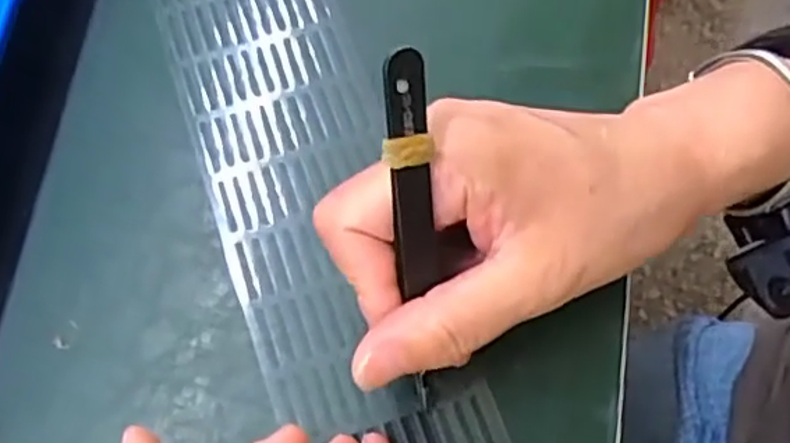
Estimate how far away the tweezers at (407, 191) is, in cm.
23.5
